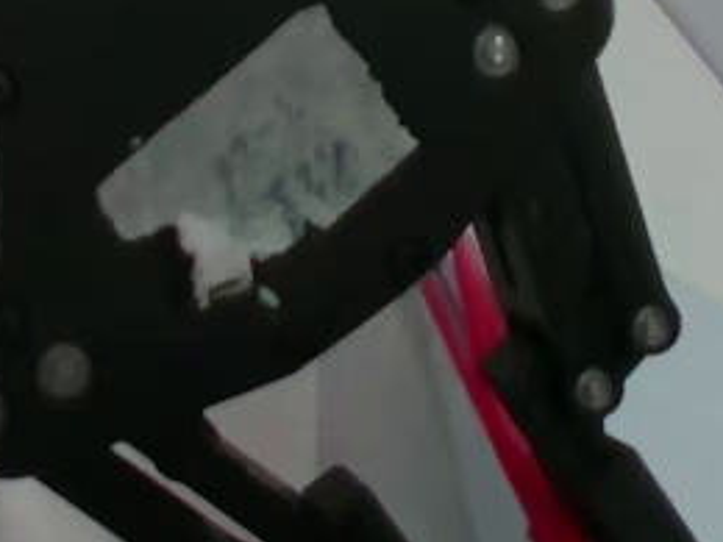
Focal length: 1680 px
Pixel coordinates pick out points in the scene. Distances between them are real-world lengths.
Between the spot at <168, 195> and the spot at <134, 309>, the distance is 11 millimeters.
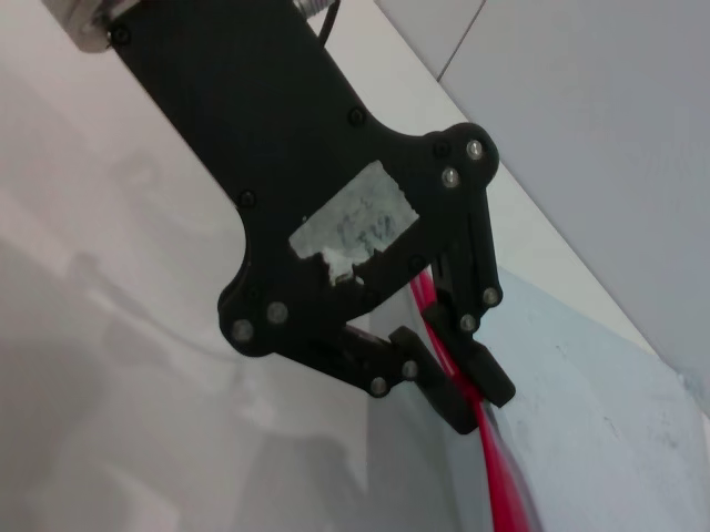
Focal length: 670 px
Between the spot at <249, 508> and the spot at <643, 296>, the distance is 311 millimeters.
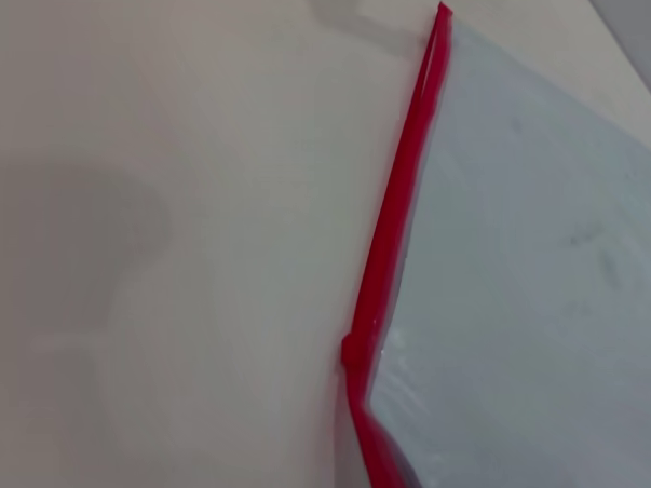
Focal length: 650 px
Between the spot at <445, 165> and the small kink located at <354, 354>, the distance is 119 millimeters.
